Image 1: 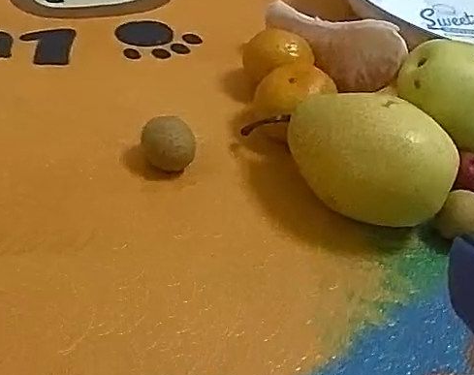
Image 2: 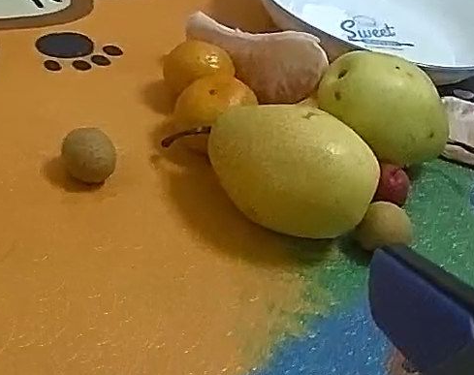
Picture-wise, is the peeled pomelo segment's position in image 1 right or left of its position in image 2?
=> Right
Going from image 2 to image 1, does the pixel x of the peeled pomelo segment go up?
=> Yes
